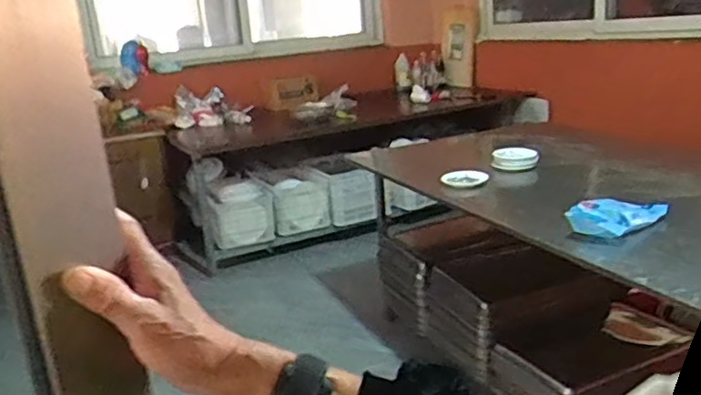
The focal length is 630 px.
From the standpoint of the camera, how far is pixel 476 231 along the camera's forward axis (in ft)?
8.286

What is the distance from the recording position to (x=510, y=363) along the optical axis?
2072 millimetres

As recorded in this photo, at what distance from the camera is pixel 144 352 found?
1.269ft

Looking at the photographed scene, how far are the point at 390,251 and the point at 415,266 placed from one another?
4.61 inches

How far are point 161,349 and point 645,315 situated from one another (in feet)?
6.787

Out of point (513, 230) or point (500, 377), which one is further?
point (500, 377)

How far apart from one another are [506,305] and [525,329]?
0.331 ft

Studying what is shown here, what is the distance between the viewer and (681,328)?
2083mm

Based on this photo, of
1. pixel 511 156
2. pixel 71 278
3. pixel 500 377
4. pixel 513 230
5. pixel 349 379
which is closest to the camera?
pixel 71 278

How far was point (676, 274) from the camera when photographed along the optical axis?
4.557 feet

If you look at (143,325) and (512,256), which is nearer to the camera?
(143,325)

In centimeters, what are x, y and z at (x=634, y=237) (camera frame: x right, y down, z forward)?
(74.7, 10.4, 165.0)

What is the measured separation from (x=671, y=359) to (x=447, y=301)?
2.326 ft

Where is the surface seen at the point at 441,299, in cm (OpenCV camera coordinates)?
(31.1, 35.2, 215.4)

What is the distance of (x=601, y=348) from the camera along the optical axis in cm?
216.6

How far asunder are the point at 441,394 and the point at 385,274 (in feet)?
7.159

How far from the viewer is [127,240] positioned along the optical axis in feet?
1.378

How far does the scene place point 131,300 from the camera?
1.268ft

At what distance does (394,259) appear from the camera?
252.6 centimetres

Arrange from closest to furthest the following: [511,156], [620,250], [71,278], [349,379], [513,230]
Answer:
[71,278], [349,379], [620,250], [513,230], [511,156]

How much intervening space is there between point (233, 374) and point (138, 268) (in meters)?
0.092

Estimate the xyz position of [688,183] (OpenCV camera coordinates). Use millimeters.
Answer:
(1189, -50, 2203)
